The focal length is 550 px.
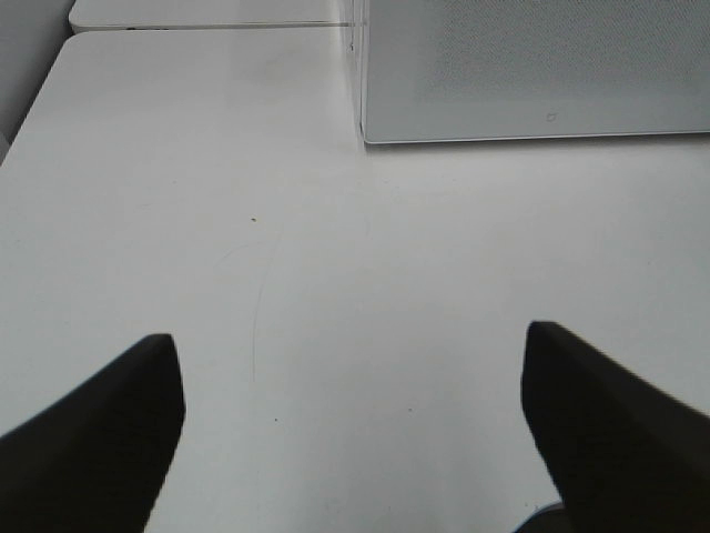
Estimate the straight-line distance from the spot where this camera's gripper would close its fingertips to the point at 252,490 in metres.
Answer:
0.261

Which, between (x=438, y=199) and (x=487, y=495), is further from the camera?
(x=438, y=199)

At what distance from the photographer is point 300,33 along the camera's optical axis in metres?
0.702

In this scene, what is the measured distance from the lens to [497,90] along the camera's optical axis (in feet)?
1.616

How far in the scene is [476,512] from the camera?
0.334 metres

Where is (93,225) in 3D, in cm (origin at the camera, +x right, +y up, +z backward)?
(-22.9, 1.4, -48.8)

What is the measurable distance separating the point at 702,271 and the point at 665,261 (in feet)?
0.094

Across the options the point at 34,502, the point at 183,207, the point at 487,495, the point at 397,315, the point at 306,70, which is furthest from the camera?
the point at 306,70

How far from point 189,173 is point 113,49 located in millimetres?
262

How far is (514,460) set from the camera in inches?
13.94

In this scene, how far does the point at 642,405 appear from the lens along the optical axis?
8.4cm

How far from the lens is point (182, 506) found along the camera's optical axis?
337 millimetres

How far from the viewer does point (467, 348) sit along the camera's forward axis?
40.7 centimetres

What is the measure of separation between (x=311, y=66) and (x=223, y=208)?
0.245 metres

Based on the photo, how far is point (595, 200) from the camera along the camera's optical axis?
504mm

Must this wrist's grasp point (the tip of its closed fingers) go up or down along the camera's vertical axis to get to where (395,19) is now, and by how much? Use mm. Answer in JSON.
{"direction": "up", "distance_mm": 203}

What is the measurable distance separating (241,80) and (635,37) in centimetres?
40.4

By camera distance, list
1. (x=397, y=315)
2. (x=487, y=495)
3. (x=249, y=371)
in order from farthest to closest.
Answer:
(x=397, y=315), (x=249, y=371), (x=487, y=495)

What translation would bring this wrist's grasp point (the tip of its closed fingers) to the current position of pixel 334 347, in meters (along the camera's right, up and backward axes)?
(-0.014, -0.046, -0.287)

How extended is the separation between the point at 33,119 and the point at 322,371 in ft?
1.428

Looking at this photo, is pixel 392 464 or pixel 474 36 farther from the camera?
pixel 474 36

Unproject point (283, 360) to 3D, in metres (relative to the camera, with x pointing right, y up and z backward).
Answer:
(-0.051, -0.086, -0.401)

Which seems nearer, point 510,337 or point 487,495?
point 487,495

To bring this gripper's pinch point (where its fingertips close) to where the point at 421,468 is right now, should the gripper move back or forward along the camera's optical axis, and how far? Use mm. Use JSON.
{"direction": "forward", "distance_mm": 230}

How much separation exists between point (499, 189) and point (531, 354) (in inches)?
16.43

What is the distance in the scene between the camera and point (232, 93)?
61.9cm

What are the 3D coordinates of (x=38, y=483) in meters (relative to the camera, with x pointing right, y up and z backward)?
(-0.039, -0.030, -0.069)
